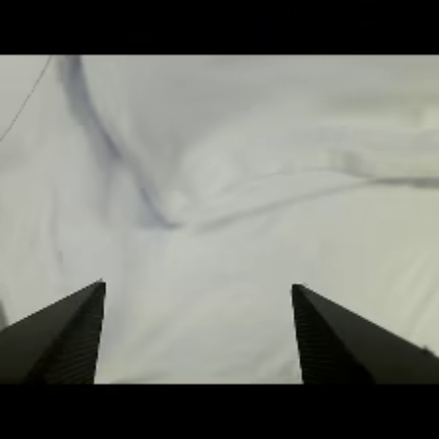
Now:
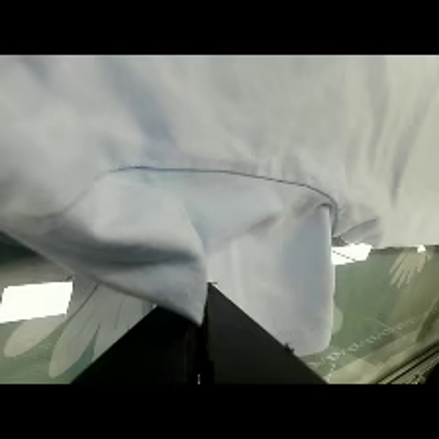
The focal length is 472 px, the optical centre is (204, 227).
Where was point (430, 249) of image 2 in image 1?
out of view
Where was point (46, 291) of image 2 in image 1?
out of view
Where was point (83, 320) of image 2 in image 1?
out of view
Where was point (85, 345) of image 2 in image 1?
out of view
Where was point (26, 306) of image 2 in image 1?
out of view
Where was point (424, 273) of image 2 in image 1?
out of view
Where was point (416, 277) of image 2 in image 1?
out of view
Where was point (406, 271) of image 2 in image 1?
out of view
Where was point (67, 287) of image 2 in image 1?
out of view
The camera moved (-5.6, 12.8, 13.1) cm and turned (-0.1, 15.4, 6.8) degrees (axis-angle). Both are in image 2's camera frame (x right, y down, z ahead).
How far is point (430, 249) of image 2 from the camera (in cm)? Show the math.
Match in image 1: out of view, so can't triangulate
Depth by eye ≈ 43.5 cm
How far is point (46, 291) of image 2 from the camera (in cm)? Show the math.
Match in image 1: out of view, so can't triangulate
Depth by eye ≈ 15.6 cm
